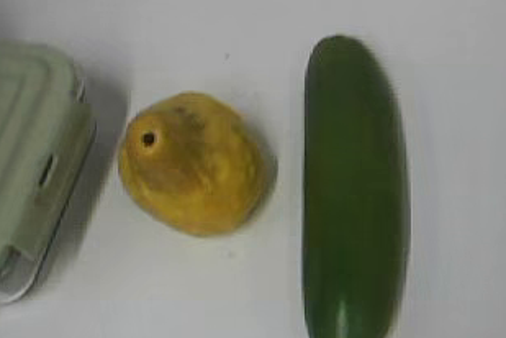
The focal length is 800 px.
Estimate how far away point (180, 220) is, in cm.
39.0
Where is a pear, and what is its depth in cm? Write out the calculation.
Position in the image: (195, 163)
Edges: (154, 218), (235, 109)
Size in pixels = sqrt((235 - 154)**2 + (218 - 109)**2) = 136 px
Real size ~ 6.8 cm
Depth = focal length * real size / size in pixels = 800 * 6.8 / 136 = 40.0 cm
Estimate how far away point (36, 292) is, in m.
0.429
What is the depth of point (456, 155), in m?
0.413
